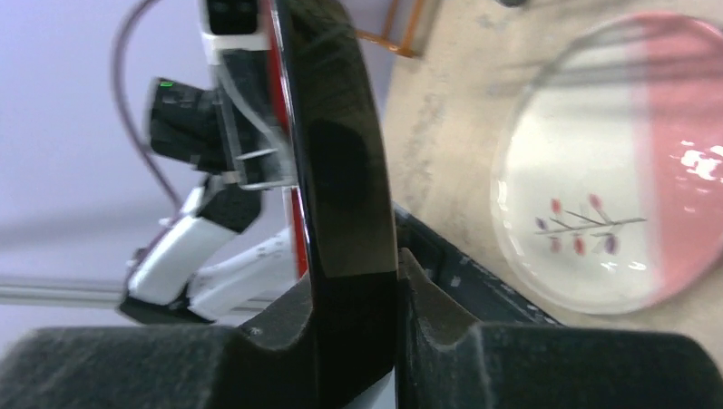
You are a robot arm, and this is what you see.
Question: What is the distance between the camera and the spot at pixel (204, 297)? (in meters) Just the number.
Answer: 0.533

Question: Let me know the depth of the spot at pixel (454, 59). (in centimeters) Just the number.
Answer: 51.9

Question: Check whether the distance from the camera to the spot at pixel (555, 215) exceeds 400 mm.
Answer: Nope.

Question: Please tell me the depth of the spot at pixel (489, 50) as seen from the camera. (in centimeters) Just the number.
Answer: 44.4

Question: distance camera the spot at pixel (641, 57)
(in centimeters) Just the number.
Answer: 25.9

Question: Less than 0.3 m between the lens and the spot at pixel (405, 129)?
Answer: Nope.

